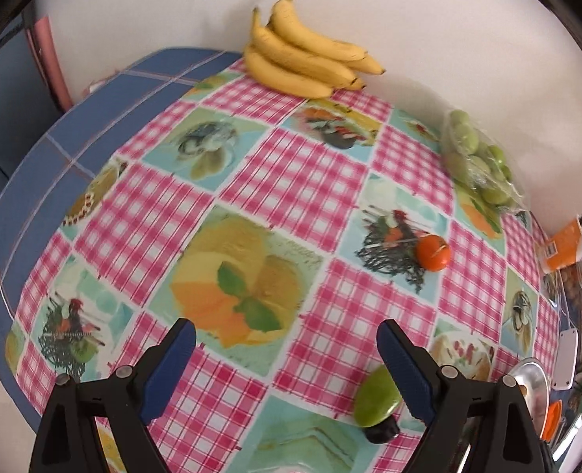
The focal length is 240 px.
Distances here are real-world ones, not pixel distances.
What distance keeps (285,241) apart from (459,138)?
0.28 meters

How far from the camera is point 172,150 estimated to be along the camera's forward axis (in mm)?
247

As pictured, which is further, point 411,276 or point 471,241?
point 471,241

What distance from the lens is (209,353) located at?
164 millimetres

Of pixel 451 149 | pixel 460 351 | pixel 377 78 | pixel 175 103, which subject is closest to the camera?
pixel 460 351

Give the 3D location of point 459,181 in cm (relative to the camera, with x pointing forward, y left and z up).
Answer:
(29.6, -25.5, 8.8)

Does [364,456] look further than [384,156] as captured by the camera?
No

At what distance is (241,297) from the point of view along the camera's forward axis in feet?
0.62

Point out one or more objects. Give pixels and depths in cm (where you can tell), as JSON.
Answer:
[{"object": "orange paper cup", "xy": [565, 249]}, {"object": "tangerine", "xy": [432, 252], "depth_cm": 20.1}, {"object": "checked tablecloth", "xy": [325, 300], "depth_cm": 19.6}, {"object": "green mango", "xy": [376, 394], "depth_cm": 14.2}, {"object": "dark cherry", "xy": [382, 432], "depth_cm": 13.3}, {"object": "bench", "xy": [293, 190], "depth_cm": 24.1}]

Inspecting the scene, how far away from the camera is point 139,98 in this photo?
0.977ft

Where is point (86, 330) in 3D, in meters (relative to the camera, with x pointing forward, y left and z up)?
(0.149, 0.187, -0.081)

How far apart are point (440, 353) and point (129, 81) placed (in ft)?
2.13

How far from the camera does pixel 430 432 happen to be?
4.1 centimetres

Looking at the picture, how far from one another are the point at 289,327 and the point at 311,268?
0.177 feet

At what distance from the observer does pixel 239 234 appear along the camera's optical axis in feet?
0.69

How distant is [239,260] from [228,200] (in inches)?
2.44

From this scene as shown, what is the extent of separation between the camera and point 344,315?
192mm

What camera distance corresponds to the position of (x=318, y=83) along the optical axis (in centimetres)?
29.9
